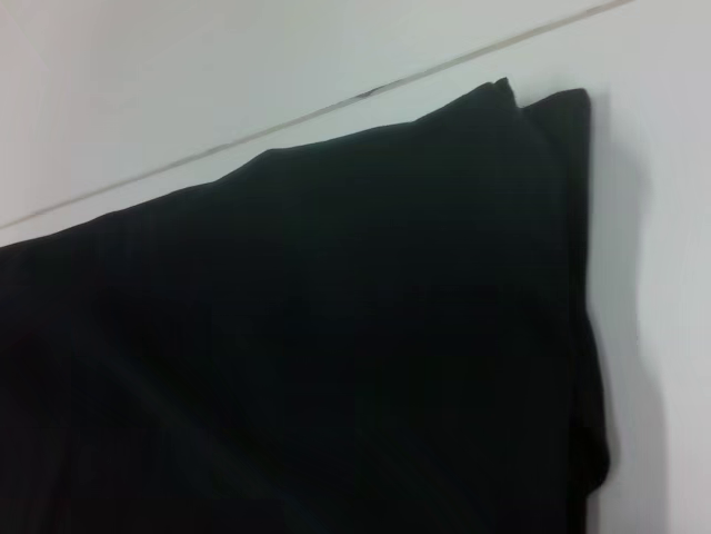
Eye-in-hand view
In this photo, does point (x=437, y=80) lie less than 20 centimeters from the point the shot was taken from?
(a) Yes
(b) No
(b) No
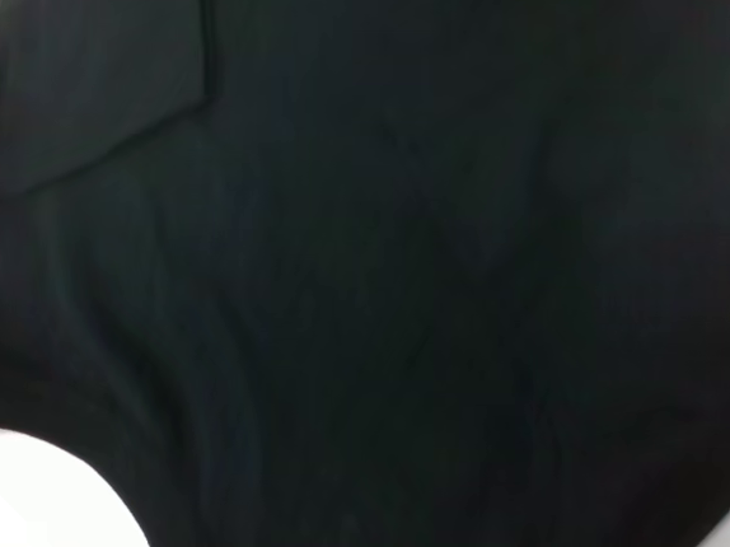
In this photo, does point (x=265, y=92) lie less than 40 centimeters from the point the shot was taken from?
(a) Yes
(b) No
(a) Yes
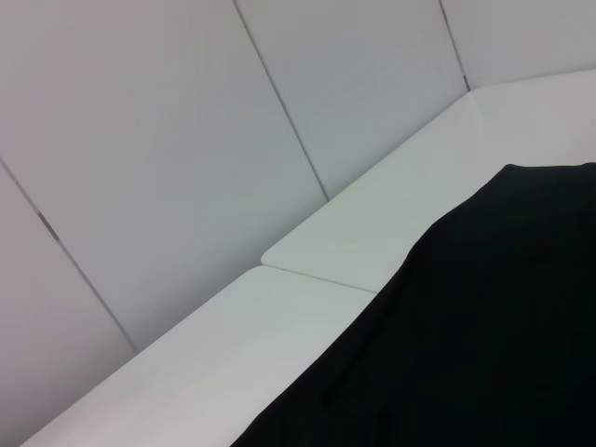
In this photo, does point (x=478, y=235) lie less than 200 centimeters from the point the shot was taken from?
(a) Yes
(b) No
(a) Yes
